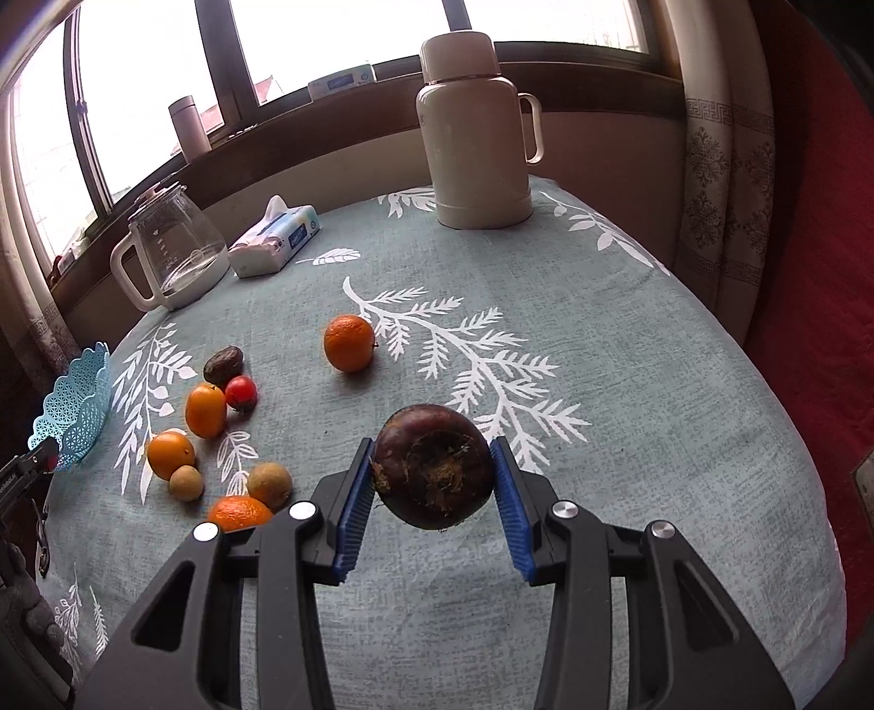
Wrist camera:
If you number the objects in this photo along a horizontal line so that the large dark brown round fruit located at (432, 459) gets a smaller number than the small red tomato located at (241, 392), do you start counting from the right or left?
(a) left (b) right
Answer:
(b)
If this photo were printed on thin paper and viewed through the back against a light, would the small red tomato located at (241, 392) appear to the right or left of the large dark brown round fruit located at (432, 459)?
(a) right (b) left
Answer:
(a)
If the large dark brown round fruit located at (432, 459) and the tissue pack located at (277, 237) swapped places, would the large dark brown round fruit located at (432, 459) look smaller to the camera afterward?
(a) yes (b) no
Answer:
(a)
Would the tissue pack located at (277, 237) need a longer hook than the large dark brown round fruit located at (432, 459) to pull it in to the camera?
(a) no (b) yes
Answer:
(b)
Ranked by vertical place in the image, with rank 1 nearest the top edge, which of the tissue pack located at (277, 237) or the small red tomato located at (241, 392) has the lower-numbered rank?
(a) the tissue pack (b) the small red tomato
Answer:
(a)
